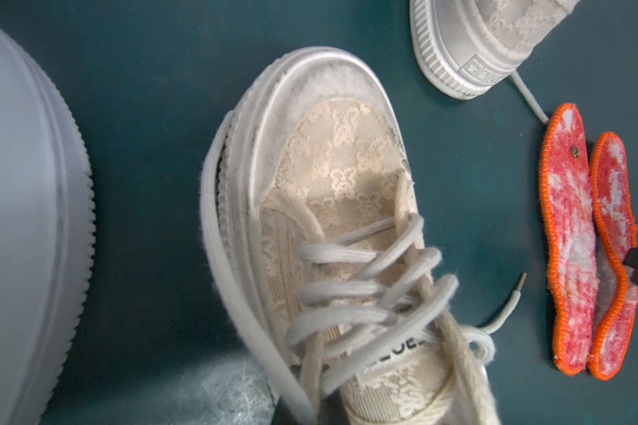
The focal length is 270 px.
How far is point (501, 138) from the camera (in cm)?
23.0
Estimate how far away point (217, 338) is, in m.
0.136
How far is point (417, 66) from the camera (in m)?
0.198
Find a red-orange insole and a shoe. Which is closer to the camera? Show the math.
Red-orange insole: pixel (564, 167), depth ~ 24.4 cm
Shoe: pixel (9, 172), depth ~ 8.0 cm
Depths: 8.0 < 24.4
Answer: shoe
